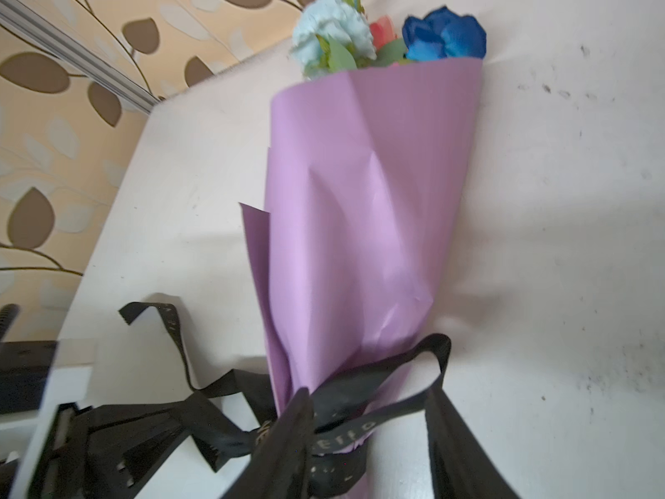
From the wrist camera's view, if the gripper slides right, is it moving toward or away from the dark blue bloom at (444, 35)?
Toward.

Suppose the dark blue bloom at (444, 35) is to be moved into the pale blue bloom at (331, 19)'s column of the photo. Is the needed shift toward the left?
Yes.

